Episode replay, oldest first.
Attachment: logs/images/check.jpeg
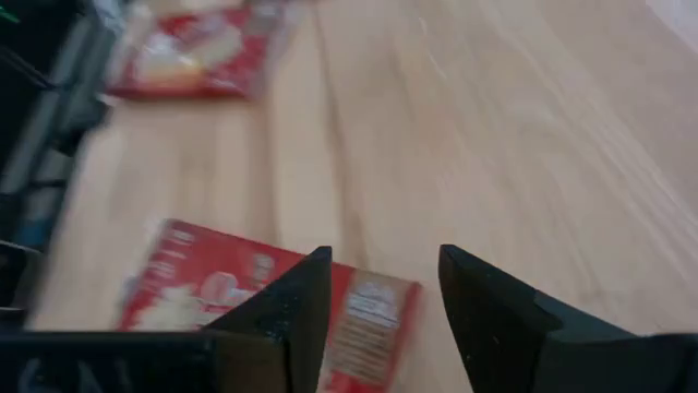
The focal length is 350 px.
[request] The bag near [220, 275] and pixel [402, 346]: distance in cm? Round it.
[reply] Straight line: 10 cm.
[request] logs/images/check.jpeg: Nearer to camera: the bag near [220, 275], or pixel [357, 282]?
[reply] Should be pixel [357, 282].
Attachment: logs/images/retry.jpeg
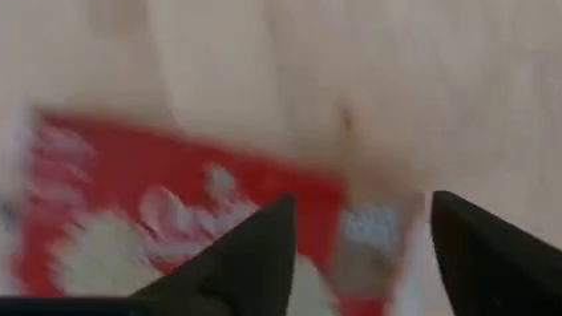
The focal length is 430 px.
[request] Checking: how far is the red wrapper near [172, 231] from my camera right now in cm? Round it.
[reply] About 18 cm from the camera.
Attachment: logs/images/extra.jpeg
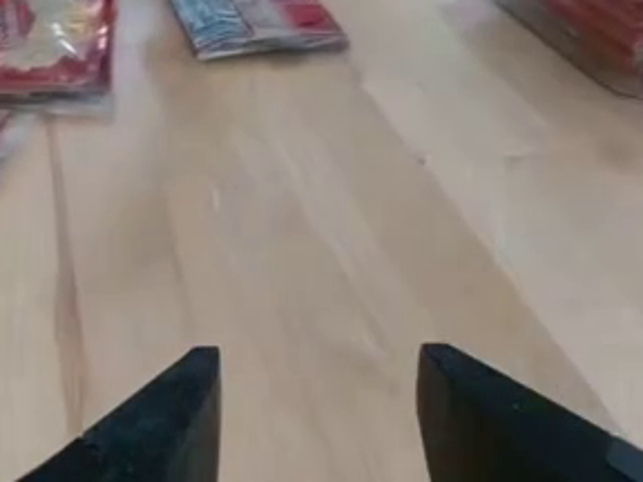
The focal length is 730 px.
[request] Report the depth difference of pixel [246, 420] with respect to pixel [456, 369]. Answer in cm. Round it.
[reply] Roughly 16 cm farther from the camera.
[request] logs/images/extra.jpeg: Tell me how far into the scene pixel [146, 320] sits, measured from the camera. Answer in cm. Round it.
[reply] About 29 cm.
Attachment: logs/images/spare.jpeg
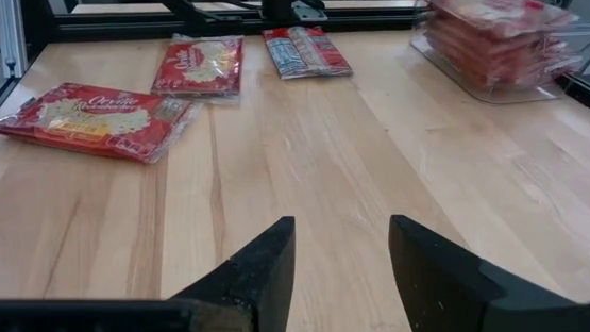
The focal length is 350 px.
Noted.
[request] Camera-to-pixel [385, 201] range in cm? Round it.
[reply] I'd estimate 30 cm.
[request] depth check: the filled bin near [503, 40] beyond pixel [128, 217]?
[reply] yes
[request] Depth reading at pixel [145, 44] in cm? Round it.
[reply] I'd estimate 54 cm.
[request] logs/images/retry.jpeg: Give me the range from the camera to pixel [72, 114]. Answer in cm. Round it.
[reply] 19 cm from the camera.
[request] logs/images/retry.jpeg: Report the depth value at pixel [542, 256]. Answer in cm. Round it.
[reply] Roughly 7 cm from the viewpoint.
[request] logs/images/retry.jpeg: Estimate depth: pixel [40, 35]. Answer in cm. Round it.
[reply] Close to 19 cm.
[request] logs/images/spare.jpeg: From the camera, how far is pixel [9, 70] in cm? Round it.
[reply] It's 44 cm away.
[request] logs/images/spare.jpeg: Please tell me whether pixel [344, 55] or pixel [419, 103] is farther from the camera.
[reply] Pixel [344, 55], it's more distant.
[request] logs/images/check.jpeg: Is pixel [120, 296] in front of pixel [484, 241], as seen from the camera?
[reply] no
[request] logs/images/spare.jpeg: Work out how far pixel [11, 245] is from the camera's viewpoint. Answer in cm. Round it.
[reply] The depth is 26 cm.
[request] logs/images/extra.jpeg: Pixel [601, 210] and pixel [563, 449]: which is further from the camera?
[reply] Pixel [601, 210] is farther.
